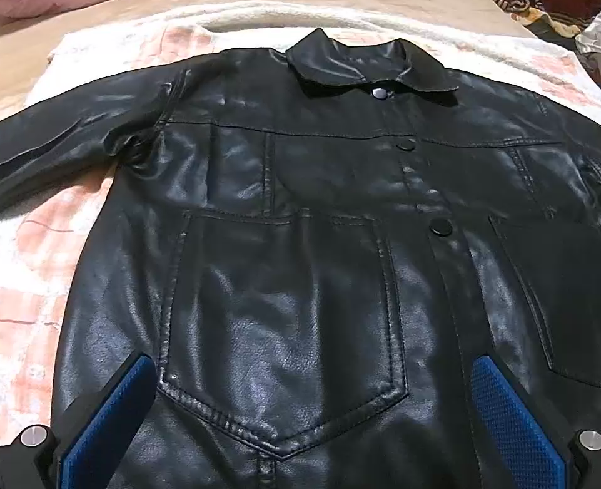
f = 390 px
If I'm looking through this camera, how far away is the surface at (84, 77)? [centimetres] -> Around 41.3 centimetres.
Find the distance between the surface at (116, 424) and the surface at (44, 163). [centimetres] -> About 26.4 centimetres apart.
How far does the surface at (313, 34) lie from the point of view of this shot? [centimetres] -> Around 44.1 centimetres.
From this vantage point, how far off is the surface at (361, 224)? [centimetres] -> 22.7 centimetres, roughly.
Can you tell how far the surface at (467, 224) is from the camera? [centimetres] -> About 23.2 centimetres.
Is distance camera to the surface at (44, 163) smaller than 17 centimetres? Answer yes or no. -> No
